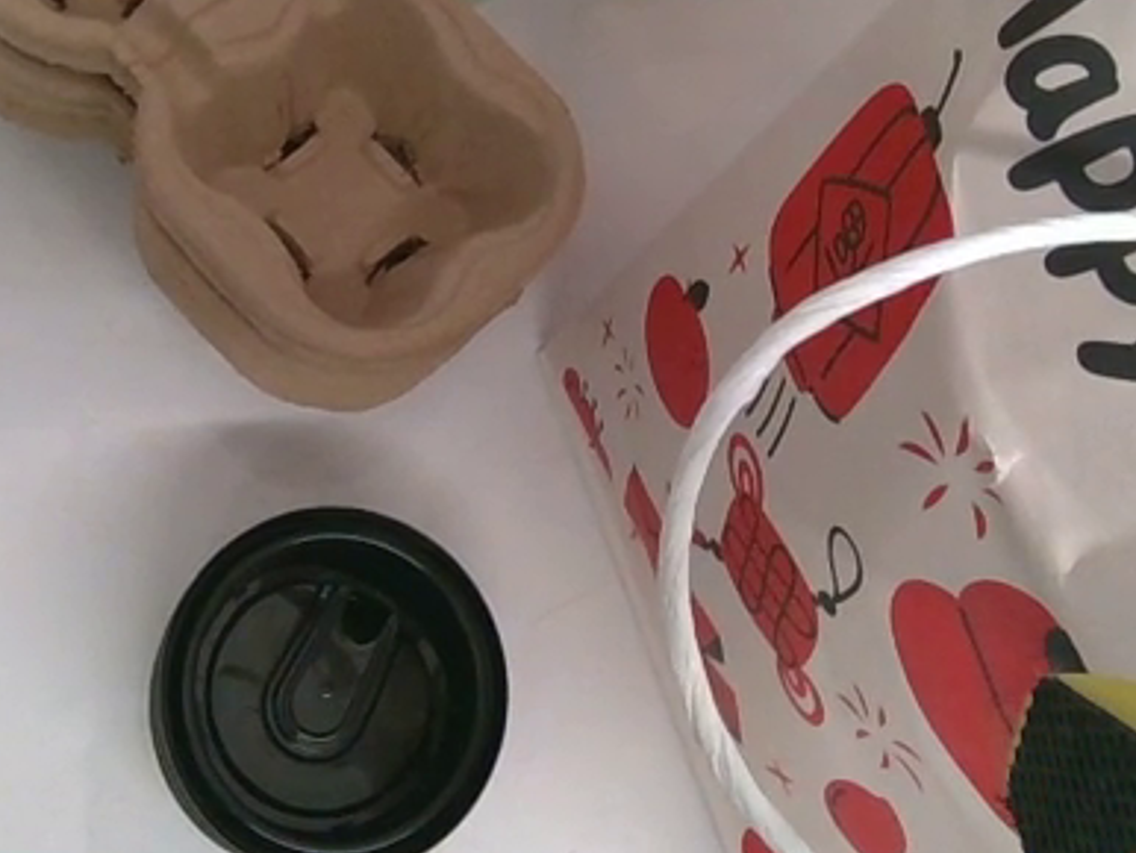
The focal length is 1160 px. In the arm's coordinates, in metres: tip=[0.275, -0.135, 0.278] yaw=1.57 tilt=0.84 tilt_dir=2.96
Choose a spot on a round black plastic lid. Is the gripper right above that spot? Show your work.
Round black plastic lid: pixel (331, 692)
Going straight down, the gripper lands at: (270, 751)
Gap right in the picture ≈ 0.015 m
Gap up in the picture ≈ 0.015 m
Picture right, in the arm's axes = (cos(yaw), sin(yaw)) = (cos(1.57), sin(1.57)) = (0.001, 1.000)
Picture up, in the arm's axes = (-sin(yaw), cos(yaw)) = (-1.000, 0.001)
Move = gap right × picture right + gap up × picture up = 0.015 × (0.001, 1.000) + 0.015 × (-1.000, 0.001) = (-0.015, 0.015) m
Target = tip + move = (0.275, -0.135) + (-0.015, 0.015) = (0.260, -0.120) m
Distance to move = √((-0.015)² + 0.015²) = 0.021 m
Lined up (within 0.02 m)? 0.021 ≥ 0.02, so no
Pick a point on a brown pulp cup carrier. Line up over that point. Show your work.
Brown pulp cup carrier: pixel (357, 163)
Going straight down, the gripper lands at: (270, 751)
Gap right in the picture ≈ 0.019 m
Gap up in the picture ≈ 0.163 m
Picture right, in the arm's axes = (cos(yaw), sin(yaw)) = (cos(1.57), sin(1.57)) = (0.001, 1.000)
Picture up, in the arm's axes = (-sin(yaw), cos(yaw)) = (-1.000, 0.001)
Move = gap right × picture right + gap up × picture up = 0.019 × (0.001, 1.000) + 0.163 × (-1.000, 0.001) = (-0.163, 0.019) m
Target = tip + move = (0.275, -0.135) + (-0.163, 0.019) = (0.112, -0.116) m
Distance to move = √((-0.163)² + 0.019²) = 0.164 m
Lined up to begin with (within 0.02 m)? 0.164 ≥ 0.02, so no
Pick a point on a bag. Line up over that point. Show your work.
Bag: pixel (1063, 457)
Going straight down, the gripper lands at: (270, 751)
Gap right in the picture ≈ 0.090 m
Gap up in the picture ≈ 0.034 m
Picture right, in the arm's axes = (cos(yaw), sin(yaw)) = (cos(1.57), sin(1.57)) = (0.001, 1.000)
Picture up, in the arm's axes = (-sin(yaw), cos(yaw)) = (-1.000, 0.001)
Move = gap right × picture right + gap up × picture up = 0.090 × (0.001, 1.000) + 0.034 × (-1.000, 0.001) = (-0.034, 0.090) m
Target = tip + move = (0.275, -0.135) + (-0.034, 0.090) = (0.241, -0.045) m
Distance to move = √((-0.034)² + 0.090²) = 0.096 m
Lined up to begin with (within 0.02 m)? 0.096 ≥ 0.02, so no
